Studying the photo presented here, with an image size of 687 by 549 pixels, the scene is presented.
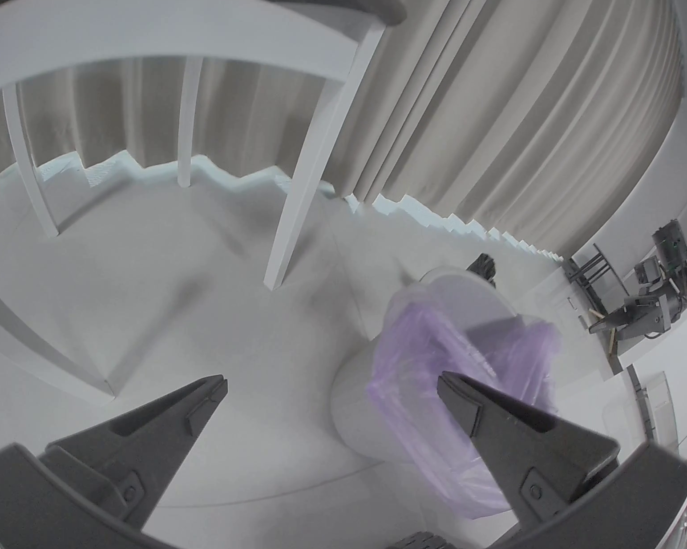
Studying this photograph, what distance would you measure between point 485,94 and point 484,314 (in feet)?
2.48

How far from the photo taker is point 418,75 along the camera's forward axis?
0.44m

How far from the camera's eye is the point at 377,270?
1.942ft

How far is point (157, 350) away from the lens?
0.27 metres

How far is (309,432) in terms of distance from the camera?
0.990 ft

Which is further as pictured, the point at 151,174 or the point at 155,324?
the point at 151,174

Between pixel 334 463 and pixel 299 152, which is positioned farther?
pixel 299 152

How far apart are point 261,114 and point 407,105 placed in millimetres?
371

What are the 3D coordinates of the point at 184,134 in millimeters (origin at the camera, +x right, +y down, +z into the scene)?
(-345, -308, 385)

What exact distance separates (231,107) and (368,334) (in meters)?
0.60

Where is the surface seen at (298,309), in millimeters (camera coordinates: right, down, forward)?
(-84, 66, 427)

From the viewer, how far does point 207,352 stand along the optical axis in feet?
1.01

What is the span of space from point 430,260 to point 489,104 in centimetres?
59.0

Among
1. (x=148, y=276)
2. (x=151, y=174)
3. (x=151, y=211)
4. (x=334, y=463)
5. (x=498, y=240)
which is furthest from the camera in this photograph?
(x=498, y=240)

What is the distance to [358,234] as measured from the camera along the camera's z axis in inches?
25.92

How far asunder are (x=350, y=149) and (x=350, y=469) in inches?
28.47

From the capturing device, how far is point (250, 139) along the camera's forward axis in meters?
0.49

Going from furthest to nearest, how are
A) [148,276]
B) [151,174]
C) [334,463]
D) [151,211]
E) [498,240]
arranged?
[498,240]
[151,174]
[151,211]
[148,276]
[334,463]

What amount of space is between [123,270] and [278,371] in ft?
1.10

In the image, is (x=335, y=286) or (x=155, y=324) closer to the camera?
(x=155, y=324)

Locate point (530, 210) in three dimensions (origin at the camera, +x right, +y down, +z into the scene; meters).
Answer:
(1.124, -0.369, 1.137)

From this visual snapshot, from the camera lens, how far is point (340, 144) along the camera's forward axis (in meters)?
0.62

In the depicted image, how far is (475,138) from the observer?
0.69 metres
